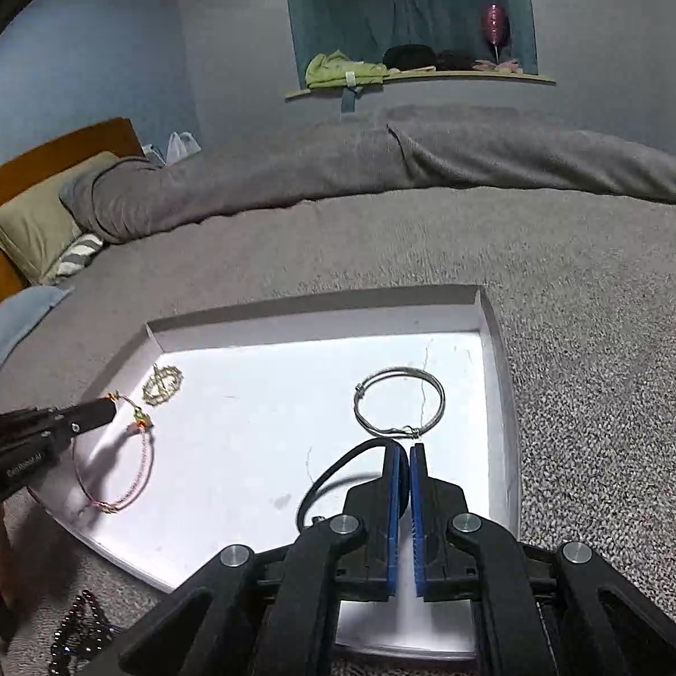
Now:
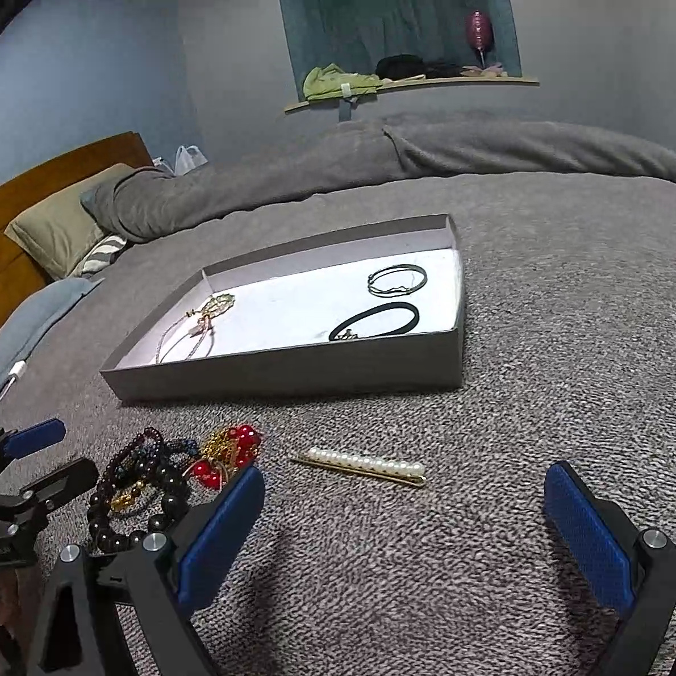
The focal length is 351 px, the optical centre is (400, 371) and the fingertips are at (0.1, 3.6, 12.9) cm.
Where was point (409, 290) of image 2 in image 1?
[419, 431]
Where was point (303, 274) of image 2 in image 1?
[276, 347]
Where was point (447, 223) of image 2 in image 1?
[477, 298]
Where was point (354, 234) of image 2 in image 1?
[345, 301]
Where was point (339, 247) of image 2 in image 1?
[325, 317]
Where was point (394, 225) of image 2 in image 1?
[399, 294]
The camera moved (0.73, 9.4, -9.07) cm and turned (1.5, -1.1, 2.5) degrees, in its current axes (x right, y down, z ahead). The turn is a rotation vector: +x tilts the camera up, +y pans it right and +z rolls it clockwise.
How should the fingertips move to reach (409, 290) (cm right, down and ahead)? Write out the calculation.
Match in image 1: (419, 431)
Lens distortion: small
Without the rotation = (419, 431) rotated by (-1.5, 1.1, -2.5) degrees = (429, 440)
Parallax in y = 440 - 290 = 150 px
Pixels from centre = 440 - 371 = 69 px
Depth = (focal length * move down - pixels from centre * move ahead) / parallax = (351 * 9.4 - 69 * (-9.07)) / 150 = (3299.4 - (-625.83)) / 150 = 3925.23 / 150 = 26.2 cm
Right of the camera: about 0.7 cm
Down from the camera: about -6.2 cm
Offset = (right, down, depth) - fingertips = (0.7, -6.2, 26.2) - (0.1, 3.6, 12.9) = (0.6, -9.8, 13.3) cm
Is that point where the fingertips would close? no
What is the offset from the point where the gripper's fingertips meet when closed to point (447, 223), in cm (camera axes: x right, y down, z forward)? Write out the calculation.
Match in image 1: (477, 298)
Lens distortion: too large to triangulate
Estimated depth: about 29.9 cm
Right of the camera: about 4.3 cm
Down from the camera: about -13.6 cm
Offset = (right, down, depth) - fingertips = (4.3, -13.6, 29.9) - (0.1, 3.6, 12.9) = (4.2, -17.2, 17.0) cm
Is that point where the fingertips would close? no
